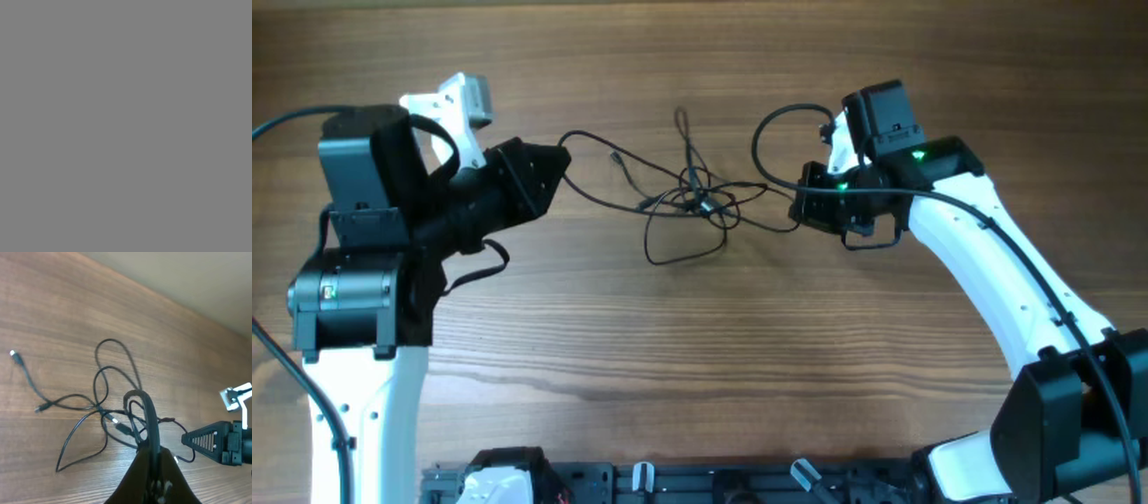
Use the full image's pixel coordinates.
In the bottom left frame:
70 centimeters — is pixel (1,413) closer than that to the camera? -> Yes
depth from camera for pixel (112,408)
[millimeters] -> 479
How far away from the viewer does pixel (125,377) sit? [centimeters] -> 51.8
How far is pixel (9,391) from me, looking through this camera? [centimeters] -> 38.5
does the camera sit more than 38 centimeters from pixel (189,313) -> Yes
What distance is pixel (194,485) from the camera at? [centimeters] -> 54.8
